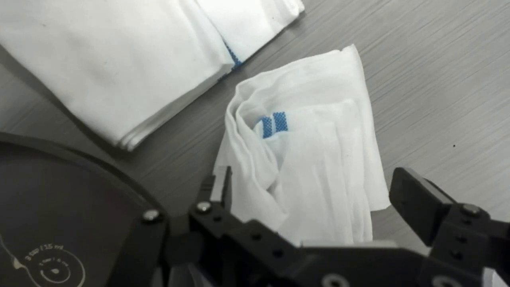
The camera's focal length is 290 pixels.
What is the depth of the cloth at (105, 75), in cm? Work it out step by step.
Actual size ≈ 14.0 cm
Edge pixels: (34, 75), (223, 75)
Size in the image = 223 - 34 = 189 px
Depth = focal length · actual size / size in the image = 290 · 14.0 / 189 = 21.5 cm
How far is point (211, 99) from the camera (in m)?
0.245
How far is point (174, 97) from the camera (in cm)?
21.5
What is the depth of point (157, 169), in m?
0.266
